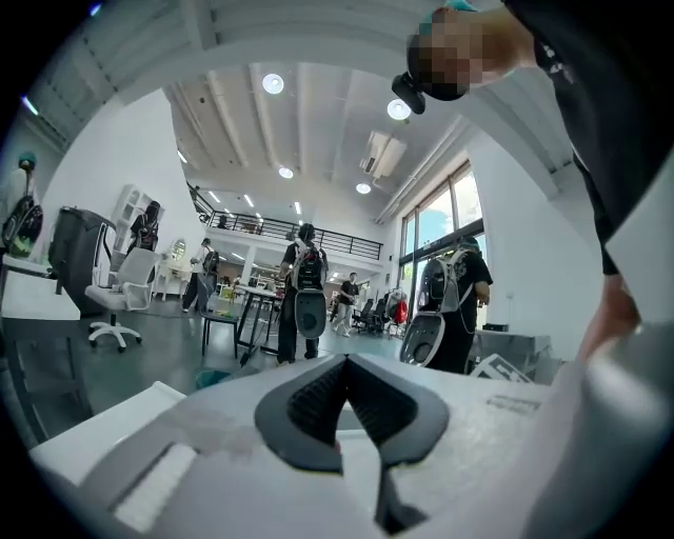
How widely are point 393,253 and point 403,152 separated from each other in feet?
11.18

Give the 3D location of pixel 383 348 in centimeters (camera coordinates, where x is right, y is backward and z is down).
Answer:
(87.1, -307.6, 157.6)

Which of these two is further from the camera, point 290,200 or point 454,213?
point 290,200

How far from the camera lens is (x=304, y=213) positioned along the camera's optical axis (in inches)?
274.47

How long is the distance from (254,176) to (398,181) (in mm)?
6376

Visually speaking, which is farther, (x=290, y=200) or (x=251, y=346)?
(x=290, y=200)

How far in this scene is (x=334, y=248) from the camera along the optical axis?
260.66 inches

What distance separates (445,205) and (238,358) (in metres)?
5.28

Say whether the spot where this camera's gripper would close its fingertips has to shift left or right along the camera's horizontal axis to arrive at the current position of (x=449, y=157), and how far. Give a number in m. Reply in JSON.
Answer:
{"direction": "right", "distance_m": 2.676}

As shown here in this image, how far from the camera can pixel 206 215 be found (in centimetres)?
558.0

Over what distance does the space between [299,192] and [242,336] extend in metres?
6.51

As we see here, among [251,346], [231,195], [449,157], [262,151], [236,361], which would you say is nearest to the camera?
[236,361]

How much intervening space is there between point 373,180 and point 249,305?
569.8 cm

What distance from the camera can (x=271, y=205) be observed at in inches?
268.97

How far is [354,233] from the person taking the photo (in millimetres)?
6814

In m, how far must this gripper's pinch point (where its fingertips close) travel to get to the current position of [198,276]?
1.81

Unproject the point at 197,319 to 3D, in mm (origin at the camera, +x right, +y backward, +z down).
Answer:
(-2574, -2185, 816)

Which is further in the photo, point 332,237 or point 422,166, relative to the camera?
point 332,237

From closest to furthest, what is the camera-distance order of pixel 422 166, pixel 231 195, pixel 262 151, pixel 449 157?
pixel 449 157 < pixel 422 166 < pixel 262 151 < pixel 231 195

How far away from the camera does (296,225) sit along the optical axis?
6.77 m

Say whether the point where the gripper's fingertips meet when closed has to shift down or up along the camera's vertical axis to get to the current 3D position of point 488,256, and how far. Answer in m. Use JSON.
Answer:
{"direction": "up", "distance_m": 0.335}

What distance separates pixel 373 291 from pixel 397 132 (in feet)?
18.90

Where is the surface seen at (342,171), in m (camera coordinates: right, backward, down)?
(0.028, -5.809, -4.206)

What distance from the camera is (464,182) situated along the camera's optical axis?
2.94 m

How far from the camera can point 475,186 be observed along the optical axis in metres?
2.61

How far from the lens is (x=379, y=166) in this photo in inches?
176.65

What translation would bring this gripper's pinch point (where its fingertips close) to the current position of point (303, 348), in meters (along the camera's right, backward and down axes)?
(-0.600, -2.175, 1.115)
